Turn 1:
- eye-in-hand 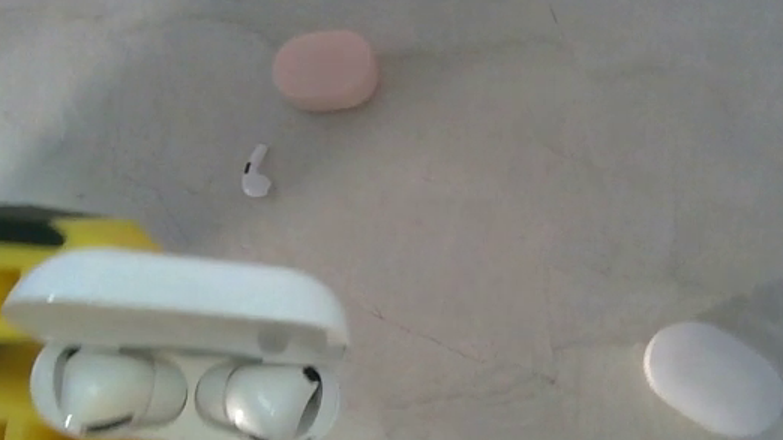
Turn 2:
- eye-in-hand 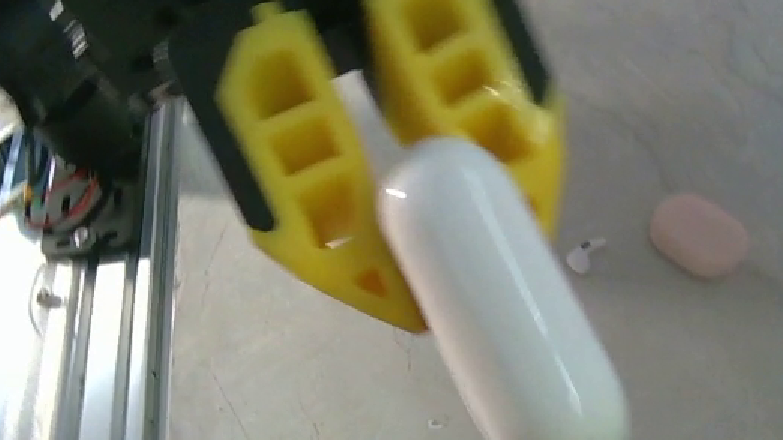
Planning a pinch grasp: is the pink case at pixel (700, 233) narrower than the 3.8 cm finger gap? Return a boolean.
false

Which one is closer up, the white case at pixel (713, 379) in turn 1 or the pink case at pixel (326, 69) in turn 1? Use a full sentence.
Between the white case at pixel (713, 379) in turn 1 and the pink case at pixel (326, 69) in turn 1, the one closer to the camera is the white case.

